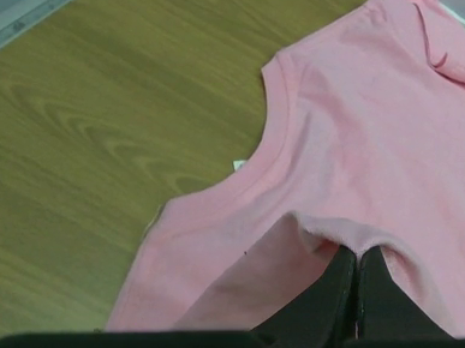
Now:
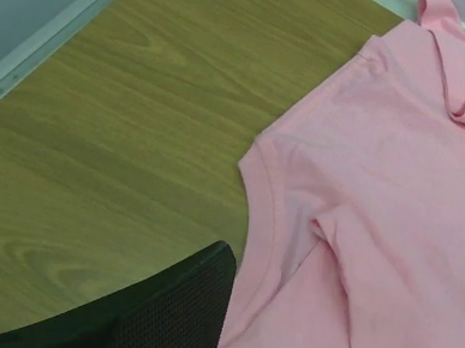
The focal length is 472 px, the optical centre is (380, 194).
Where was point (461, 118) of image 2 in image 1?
[441, 68]
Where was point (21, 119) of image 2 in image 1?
[79, 25]
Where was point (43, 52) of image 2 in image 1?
out of view
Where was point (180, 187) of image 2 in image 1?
[214, 94]
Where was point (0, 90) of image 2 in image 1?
[58, 2]
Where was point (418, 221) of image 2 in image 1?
[407, 143]
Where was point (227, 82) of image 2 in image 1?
[251, 19]
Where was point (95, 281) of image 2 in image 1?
[145, 156]
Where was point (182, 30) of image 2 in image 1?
out of view
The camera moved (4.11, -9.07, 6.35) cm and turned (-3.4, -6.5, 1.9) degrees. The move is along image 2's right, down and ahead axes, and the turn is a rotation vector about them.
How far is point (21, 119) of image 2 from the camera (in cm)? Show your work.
Same point in image 1: (79, 25)
Lens distortion: too large to triangulate
Depth by eye ≈ 29.3 cm
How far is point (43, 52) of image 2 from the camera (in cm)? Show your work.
Same point in image 1: out of view, so can't triangulate
Depth by eye ≈ 32.5 cm
